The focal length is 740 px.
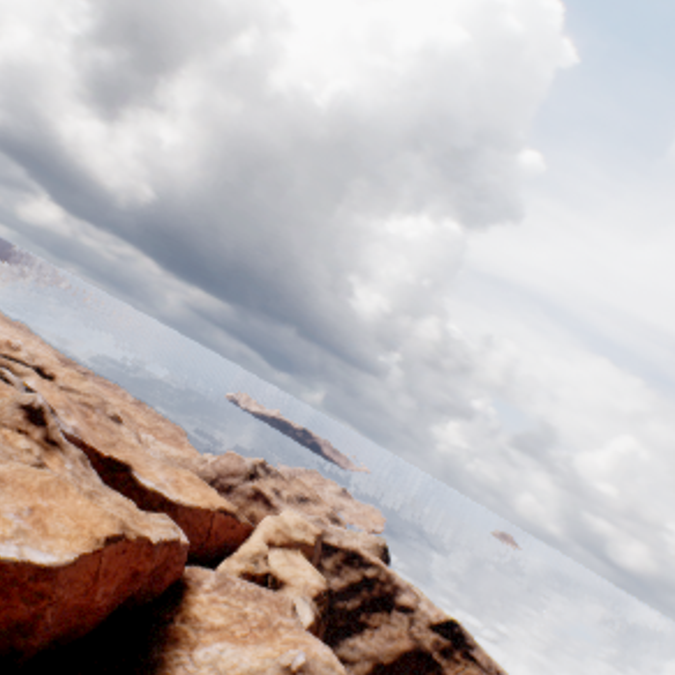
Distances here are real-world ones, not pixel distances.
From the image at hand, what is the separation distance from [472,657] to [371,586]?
11969mm

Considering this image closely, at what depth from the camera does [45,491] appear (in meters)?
40.2

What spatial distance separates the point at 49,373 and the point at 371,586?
1623 inches

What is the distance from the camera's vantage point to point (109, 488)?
193 ft

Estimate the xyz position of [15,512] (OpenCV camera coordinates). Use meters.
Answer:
(-16.79, 9.10, 36.77)

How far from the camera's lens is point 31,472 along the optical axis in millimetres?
41272

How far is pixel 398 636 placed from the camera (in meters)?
77.2

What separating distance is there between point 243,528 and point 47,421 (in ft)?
83.2

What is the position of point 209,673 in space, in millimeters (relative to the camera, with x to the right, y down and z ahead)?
(-8469, 21655, 47261)

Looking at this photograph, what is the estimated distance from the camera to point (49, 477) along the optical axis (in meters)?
41.9

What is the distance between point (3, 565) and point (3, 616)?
3.60 meters

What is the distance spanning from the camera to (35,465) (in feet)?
154

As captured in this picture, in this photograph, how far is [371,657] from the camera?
7639 centimetres

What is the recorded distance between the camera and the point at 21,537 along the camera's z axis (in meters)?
35.2

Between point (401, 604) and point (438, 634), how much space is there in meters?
4.61

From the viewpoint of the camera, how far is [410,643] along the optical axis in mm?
76426

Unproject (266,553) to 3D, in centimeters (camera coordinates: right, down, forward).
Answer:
(-689, 2011, 6859)

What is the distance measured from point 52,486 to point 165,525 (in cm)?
1225
